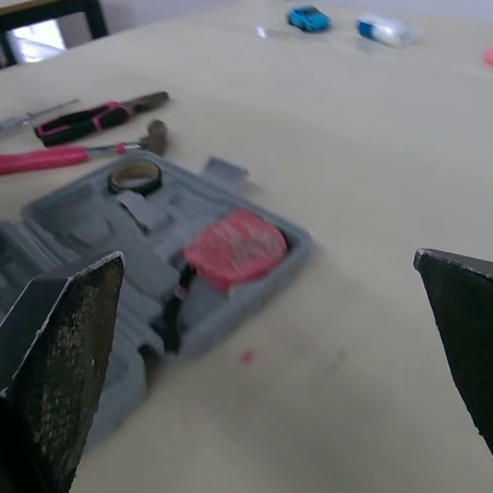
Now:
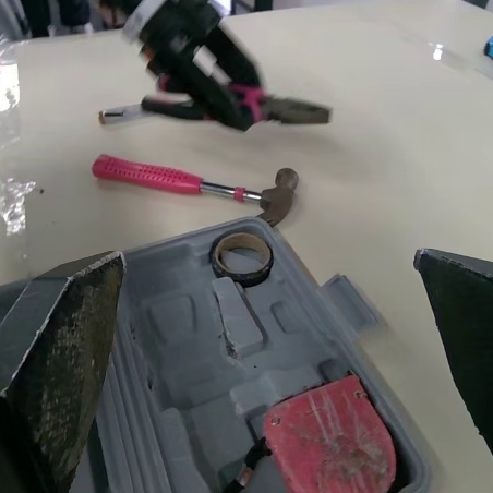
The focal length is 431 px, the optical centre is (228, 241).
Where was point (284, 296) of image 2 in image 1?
[176, 191]
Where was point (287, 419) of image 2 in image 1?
[201, 244]
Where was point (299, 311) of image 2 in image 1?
[192, 196]
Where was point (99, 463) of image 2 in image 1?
hidden
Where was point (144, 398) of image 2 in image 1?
hidden
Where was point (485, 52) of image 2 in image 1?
[289, 22]
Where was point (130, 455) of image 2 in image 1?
hidden
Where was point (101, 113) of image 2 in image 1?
out of view
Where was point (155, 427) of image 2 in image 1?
hidden
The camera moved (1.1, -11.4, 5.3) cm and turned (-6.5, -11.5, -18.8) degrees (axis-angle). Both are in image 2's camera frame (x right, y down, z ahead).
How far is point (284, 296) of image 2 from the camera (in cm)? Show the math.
Same point in image 1: (176, 191)
Lens distortion: small
With the camera's turn undone = (176, 191) rotated by (6.5, 11.5, 18.8) degrees = (289, 141)
Shift in y = 141 - 296 = -155 px
Pixels from centre = 141 - 241 = -100 px
Depth = (focal length * move down - pixels from centre * move ahead) / shift = (431 * (-11.4) - (-100) * 5.3) / (-155) = (-4913.4 - (-530)) / (-155) = -4383.4 / (-155) = 28.3 cm
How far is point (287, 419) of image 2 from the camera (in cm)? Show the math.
Same point in image 1: (201, 244)
Lens distortion: small
With the camera's turn undone = (201, 244) rotated by (6.5, 11.5, 18.8) degrees = (295, 201)
Shift in y = 201 - 419 = -218 px
Pixels from centre = 201 - 241 = -40 px
Depth = (focal length * move down - pixels from centre * move ahead) / shift = (431 * (-11.4) - (-40) * 5.3) / (-218) = (-4913.4 - (-212)) / (-218) = -4701.4 / (-218) = 21.6 cm
